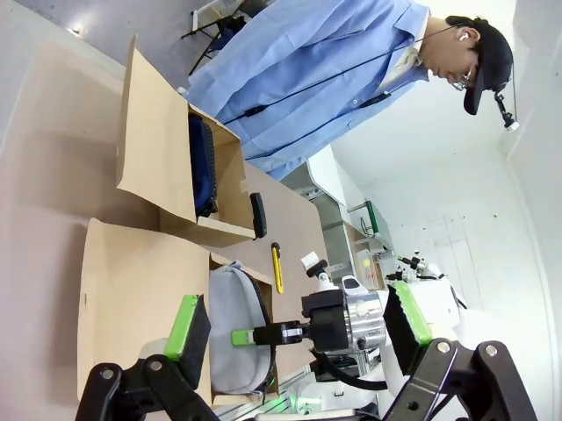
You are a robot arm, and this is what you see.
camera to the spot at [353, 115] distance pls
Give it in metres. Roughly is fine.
Approximately 0.80 metres
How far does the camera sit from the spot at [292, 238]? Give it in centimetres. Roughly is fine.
Approximately 102 centimetres
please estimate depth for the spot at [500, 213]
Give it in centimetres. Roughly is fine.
Approximately 279 centimetres
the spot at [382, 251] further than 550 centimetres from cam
No
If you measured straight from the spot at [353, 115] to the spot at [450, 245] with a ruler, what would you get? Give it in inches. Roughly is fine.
Approximately 108 inches
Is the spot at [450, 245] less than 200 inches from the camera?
Yes
